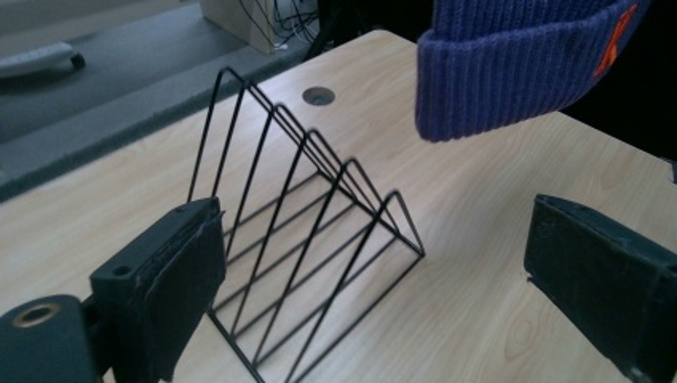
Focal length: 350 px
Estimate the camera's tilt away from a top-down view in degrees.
40
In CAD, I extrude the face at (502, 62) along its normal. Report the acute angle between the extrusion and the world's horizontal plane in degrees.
18
